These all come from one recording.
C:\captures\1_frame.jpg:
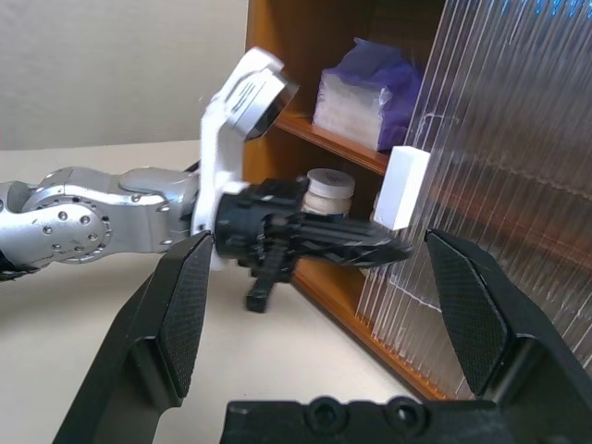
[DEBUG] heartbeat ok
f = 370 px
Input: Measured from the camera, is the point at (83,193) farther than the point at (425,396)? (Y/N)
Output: N
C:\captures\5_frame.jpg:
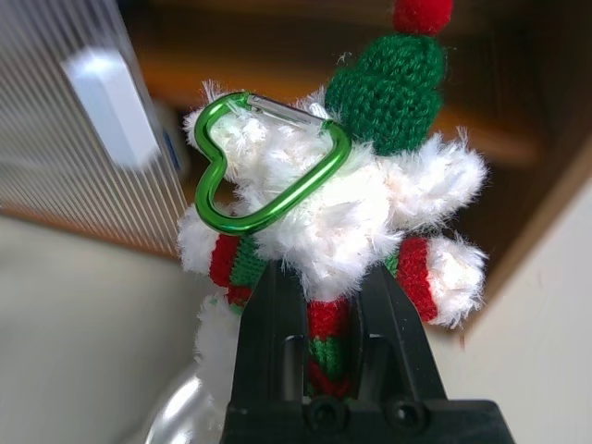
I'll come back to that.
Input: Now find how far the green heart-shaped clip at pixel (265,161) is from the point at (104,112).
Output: The distance is about 16.1 centimeters.
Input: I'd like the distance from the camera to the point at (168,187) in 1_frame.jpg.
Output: Somewhere near 22.2 centimeters.
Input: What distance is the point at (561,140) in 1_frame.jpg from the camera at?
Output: Maybe 18.1 centimeters.
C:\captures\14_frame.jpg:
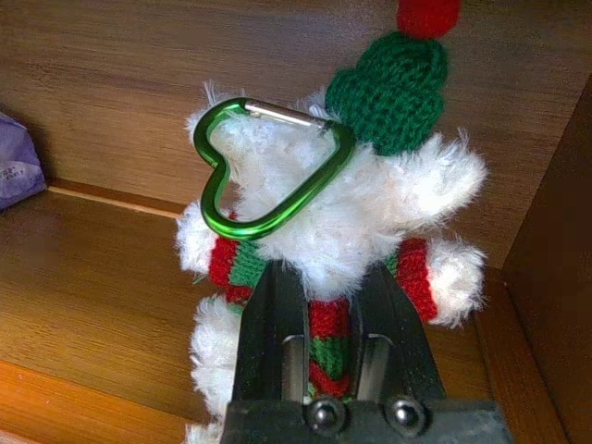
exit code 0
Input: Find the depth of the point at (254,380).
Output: Approximately 6.6 centimeters.
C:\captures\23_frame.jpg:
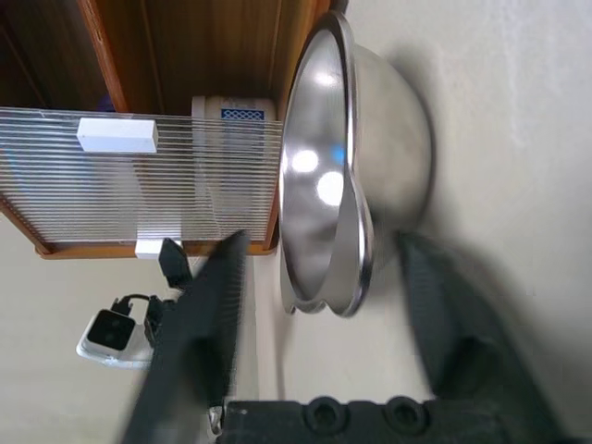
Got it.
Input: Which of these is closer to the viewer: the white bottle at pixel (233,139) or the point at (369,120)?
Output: The point at (369,120) is nearer the lens.
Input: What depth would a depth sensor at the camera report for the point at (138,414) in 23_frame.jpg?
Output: The camera is 6.3 centimeters from the point at (138,414) in 23_frame.jpg.
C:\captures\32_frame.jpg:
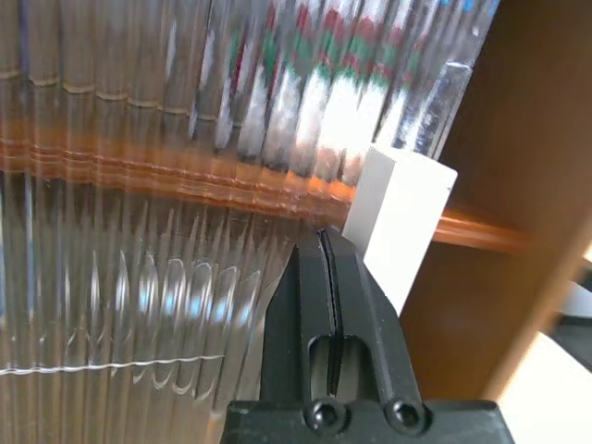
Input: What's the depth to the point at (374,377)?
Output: Somewhere near 6.3 centimeters.
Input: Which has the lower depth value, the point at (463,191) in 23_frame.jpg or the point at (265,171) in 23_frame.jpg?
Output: The point at (463,191) in 23_frame.jpg is nearer.
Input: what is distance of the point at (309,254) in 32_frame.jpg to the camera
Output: Estimated at 8.9 centimeters.
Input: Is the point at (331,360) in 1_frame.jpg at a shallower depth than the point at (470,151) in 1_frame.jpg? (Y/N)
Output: N
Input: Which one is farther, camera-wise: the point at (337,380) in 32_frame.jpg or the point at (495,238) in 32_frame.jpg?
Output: The point at (495,238) in 32_frame.jpg is further.
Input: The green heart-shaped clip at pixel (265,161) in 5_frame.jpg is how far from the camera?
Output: It's about 8.8 centimeters away.
